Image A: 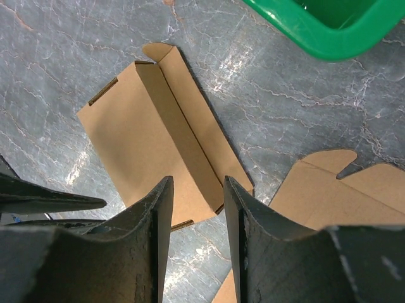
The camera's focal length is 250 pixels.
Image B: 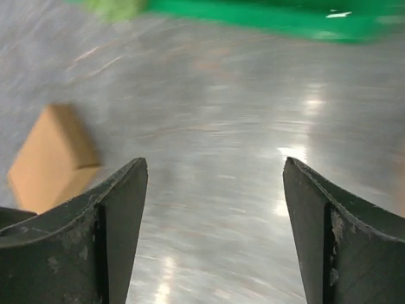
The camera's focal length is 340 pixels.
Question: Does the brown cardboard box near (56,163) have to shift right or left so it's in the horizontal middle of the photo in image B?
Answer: right

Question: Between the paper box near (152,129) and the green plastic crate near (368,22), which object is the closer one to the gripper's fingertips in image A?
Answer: the paper box

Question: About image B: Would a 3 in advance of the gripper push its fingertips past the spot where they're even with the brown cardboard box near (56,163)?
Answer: no

